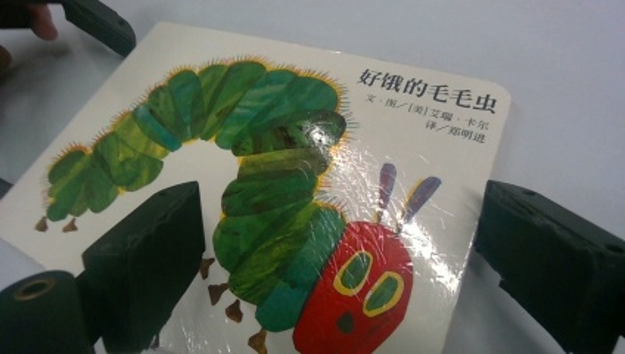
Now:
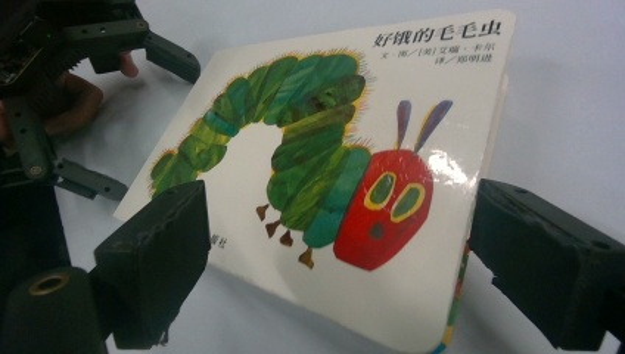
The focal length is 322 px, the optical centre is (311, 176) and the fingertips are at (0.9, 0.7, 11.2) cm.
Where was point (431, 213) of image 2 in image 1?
[405, 320]
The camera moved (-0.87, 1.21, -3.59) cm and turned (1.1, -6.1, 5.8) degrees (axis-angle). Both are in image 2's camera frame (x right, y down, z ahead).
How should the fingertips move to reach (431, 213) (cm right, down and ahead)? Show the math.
Match in image 1: (405, 320)
Lens distortion: small
With the camera's turn undone = (405, 320) rotated by (-1.1, 6.1, -5.8) degrees = (460, 321)
Disparity in y = 321 - 213 = 108 px
Pixels from centre = 321 - 176 = 145 px
Depth = (focal length × move down - pixels from centre × move ahead) / disparity = (322 × 1.21 - 145 × (-3.59)) / 108 = (389.62 - (-520.55)) / 108 = 910.17 / 108 = 8.4 cm
Right of the camera = (x - centre x) × depth / focal length = (431 - 311) × 8.4 / 322 = 3.1 cm
Down from the camera = (y - centre y) × depth / focal length = (213 - 176) × 8.4 / 322 = 1.0 cm
From the fingertips = (right, down, depth) - fingertips = (3.1, 1.0, 8.4) - (0.9, 0.7, 11.2) = (2.2, 0.3, -2.8) cm
Between the fingers? maybe
